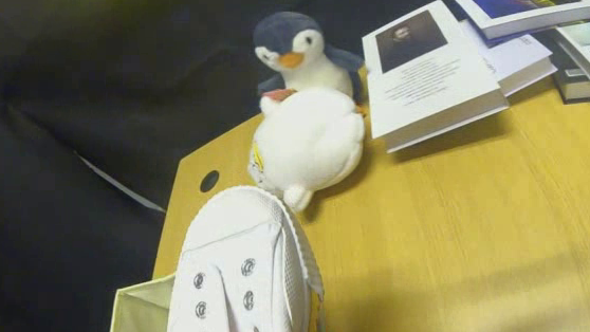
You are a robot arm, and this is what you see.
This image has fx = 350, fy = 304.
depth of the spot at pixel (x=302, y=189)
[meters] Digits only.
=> 0.461
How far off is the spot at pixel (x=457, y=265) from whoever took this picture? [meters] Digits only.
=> 0.323
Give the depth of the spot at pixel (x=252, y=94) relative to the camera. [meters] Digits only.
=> 0.811
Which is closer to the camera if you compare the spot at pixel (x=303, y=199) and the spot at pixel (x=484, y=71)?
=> spot at pixel (x=484, y=71)
